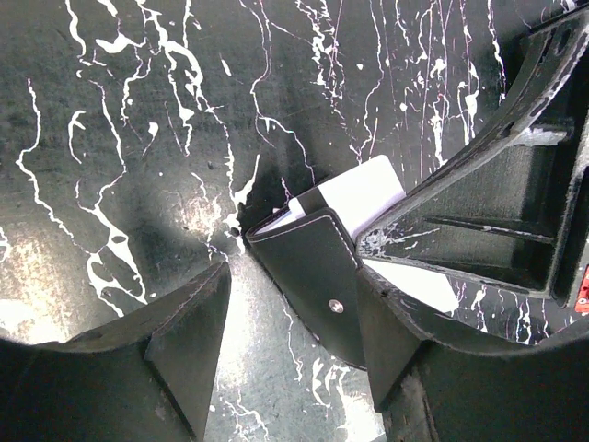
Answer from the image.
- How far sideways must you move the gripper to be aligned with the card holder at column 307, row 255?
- 8 millimeters right.
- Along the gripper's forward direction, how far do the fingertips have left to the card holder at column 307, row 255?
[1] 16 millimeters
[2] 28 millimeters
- 2
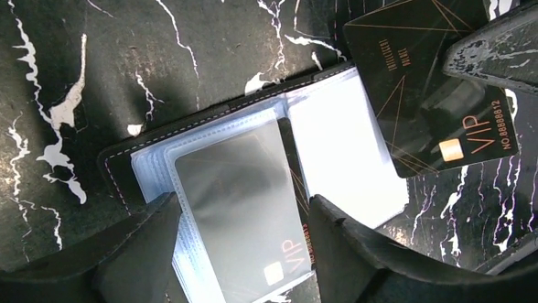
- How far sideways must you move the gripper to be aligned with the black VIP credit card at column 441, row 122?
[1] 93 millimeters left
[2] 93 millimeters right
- 2
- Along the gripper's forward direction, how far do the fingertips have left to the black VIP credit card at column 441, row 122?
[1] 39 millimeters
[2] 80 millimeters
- 1
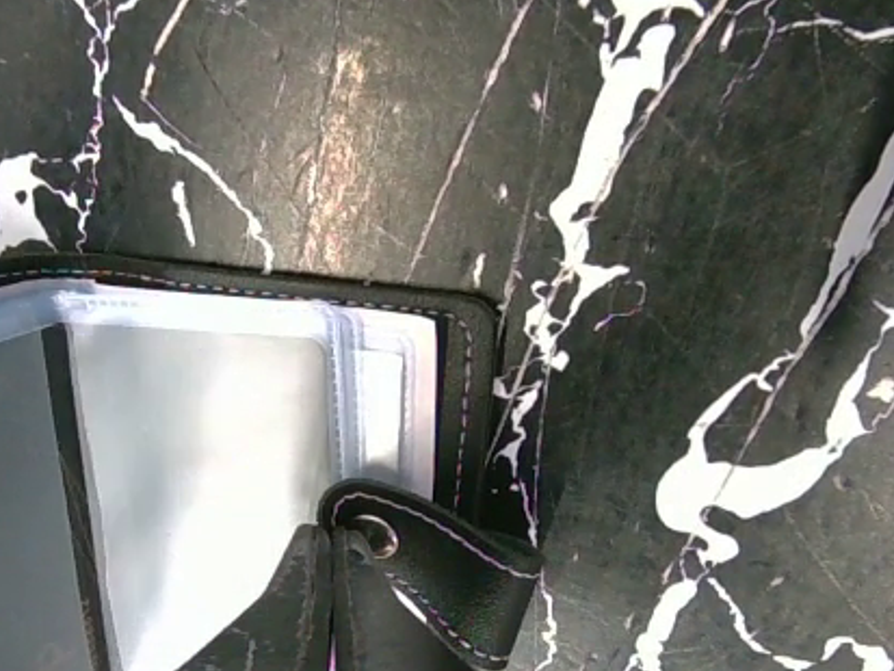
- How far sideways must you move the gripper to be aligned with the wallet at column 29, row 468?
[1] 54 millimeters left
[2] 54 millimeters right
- 1
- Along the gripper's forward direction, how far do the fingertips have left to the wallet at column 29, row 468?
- 12 millimeters.
